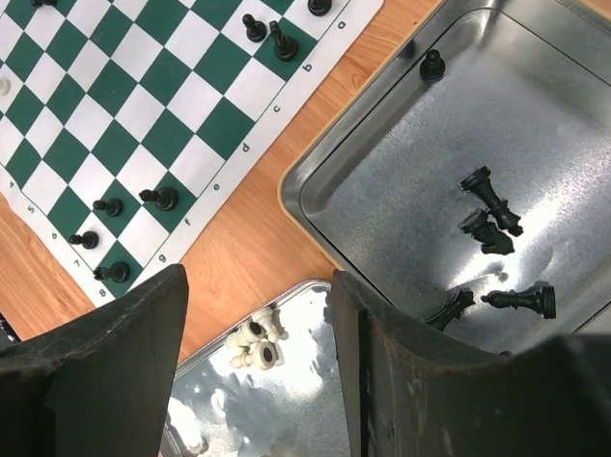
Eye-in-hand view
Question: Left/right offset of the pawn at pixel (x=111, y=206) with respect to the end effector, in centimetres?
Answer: 13.0 to the left

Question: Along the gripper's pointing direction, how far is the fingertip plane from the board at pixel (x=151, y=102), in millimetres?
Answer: 218

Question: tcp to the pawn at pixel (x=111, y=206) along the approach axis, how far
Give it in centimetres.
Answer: 15.1

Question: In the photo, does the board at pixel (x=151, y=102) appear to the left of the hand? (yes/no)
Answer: Yes

